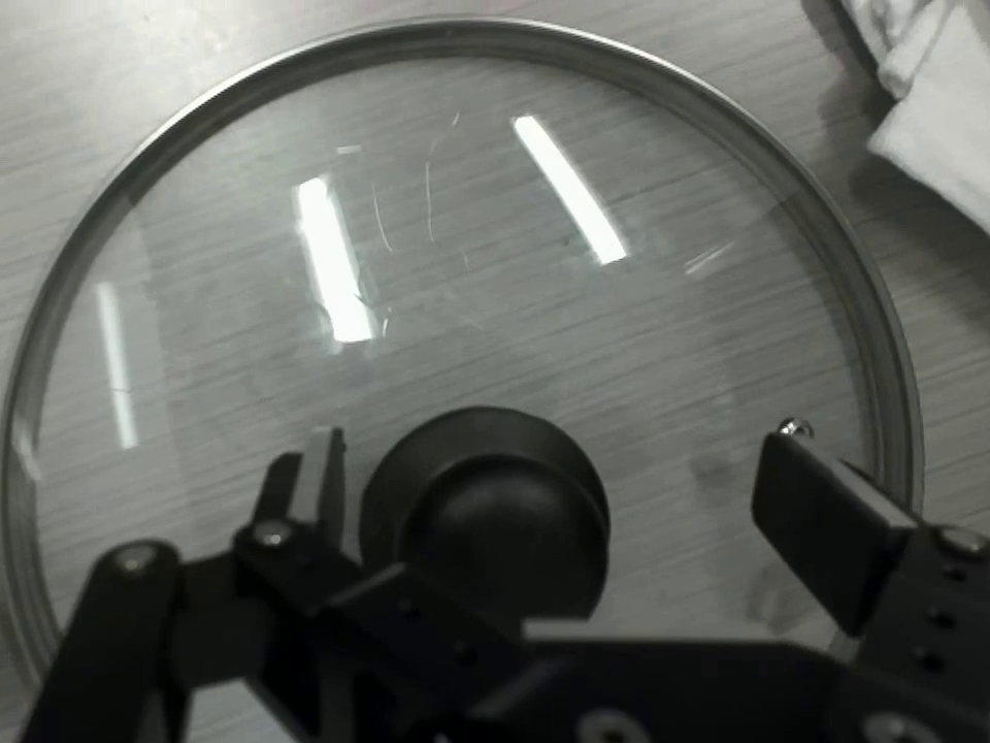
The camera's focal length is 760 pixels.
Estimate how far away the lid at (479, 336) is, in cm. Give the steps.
Actual size ≈ 23.8 cm
Endpoints: (19, 355), (896, 320)
Apparent size = √((896 − 19)² + (355 − 320)²) = 878 px
Distance from the camera = focal length × actual size ÷ apparent size = 760 × 23.8 ÷ 878 = 20.6 cm
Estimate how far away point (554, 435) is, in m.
0.173
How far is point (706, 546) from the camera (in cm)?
21.8
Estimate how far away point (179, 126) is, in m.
0.196
